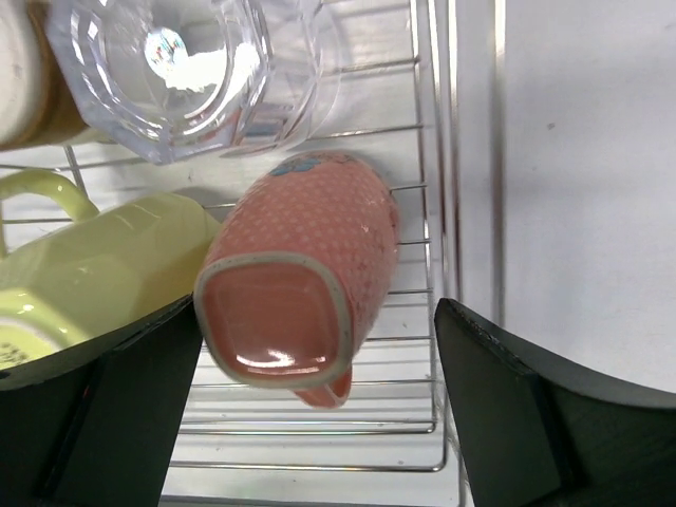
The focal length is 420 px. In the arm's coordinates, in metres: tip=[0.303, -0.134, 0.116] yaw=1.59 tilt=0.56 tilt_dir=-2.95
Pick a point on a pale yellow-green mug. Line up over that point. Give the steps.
Pale yellow-green mug: at (111, 268)
Where the gripper would land: (320, 305)
Error right in the picture ≈ -0.078 m
Error up in the picture ≈ 0.010 m
Picture right, in the arm's axes = (cos(yaw), sin(yaw)) = (cos(1.59), sin(1.59)) = (-0.019, 1.000)
Picture up, in the arm's axes = (-sin(yaw), cos(yaw)) = (-1.000, -0.019)
Move = error right × picture right + error up × picture up = -0.078 × (-0.019, 1.000) + 0.010 × (-1.000, -0.019) = (-0.009, -0.078) m
New position = tip + move = (0.303, -0.134) + (-0.009, -0.078) = (0.294, -0.212) m
Distance to move = √((-0.009)² + (-0.078)²) = 0.079 m
Lined up before the move (within 0.02 m)? 0.079 ≥ 0.02, so no
